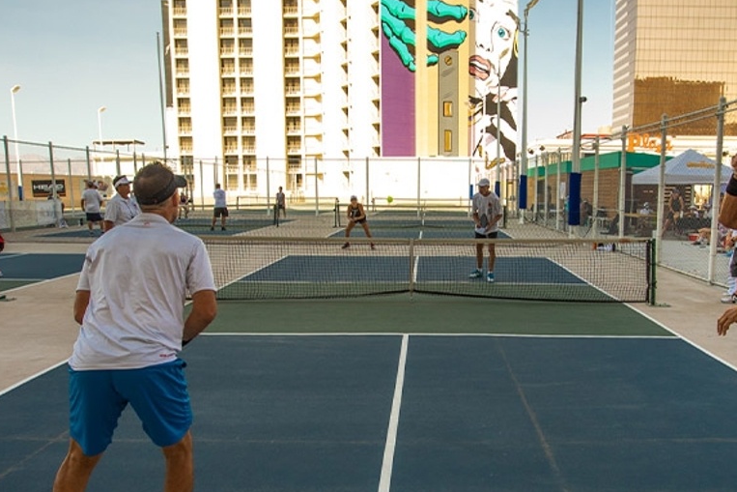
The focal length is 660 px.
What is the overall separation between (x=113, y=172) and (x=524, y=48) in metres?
50.7

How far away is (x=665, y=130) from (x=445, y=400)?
10.6m

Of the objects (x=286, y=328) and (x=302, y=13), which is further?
(x=302, y=13)

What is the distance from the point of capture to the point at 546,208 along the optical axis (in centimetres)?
2773

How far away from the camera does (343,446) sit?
16.5ft

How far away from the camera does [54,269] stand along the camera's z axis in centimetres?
1615

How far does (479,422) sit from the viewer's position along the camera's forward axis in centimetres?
544

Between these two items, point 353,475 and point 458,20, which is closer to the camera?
point 353,475

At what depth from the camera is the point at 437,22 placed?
65767mm

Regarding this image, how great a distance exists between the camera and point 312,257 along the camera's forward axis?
58.1 ft

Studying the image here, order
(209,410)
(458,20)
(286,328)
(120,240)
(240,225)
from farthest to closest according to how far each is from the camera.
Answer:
(458,20) → (240,225) → (286,328) → (209,410) → (120,240)

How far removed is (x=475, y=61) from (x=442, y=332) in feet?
209

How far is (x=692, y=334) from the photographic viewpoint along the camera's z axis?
852 centimetres

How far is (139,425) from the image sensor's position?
551cm

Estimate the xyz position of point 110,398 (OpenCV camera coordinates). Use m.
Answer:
(-1.21, 0.72, 3.23)

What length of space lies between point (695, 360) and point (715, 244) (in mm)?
5780

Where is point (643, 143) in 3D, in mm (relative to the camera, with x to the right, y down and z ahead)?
(23561, -8782, 55211)

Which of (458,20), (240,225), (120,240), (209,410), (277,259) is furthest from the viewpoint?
(458,20)

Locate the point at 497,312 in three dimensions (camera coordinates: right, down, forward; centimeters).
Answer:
(202, 104, 1017)

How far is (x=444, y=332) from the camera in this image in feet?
28.9

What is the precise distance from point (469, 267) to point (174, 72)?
66.7 meters

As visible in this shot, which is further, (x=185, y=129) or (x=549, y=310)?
(x=185, y=129)

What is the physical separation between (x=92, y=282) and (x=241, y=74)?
243 ft
